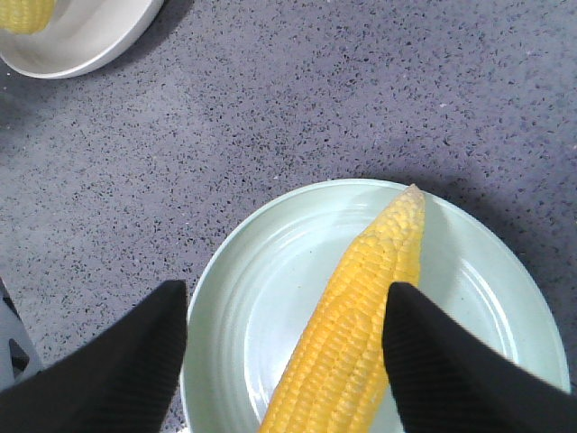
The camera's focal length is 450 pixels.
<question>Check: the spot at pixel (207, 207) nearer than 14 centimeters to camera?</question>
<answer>no</answer>
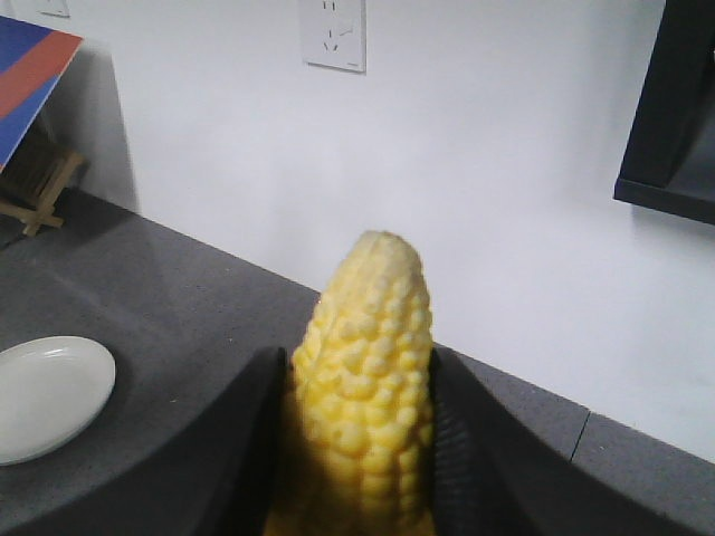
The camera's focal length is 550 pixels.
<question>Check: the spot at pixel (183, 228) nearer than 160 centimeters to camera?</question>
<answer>yes</answer>
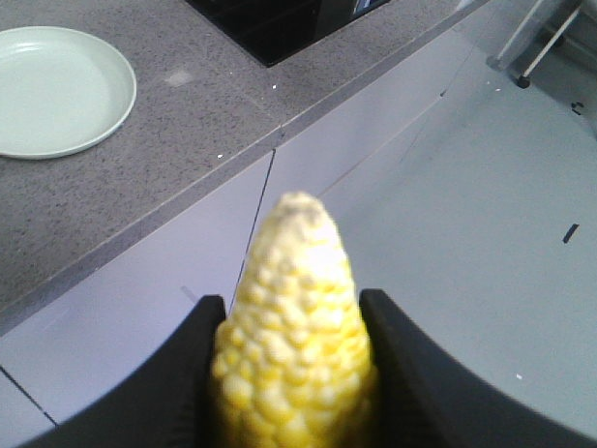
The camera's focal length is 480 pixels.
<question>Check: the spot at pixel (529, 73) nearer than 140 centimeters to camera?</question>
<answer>no</answer>
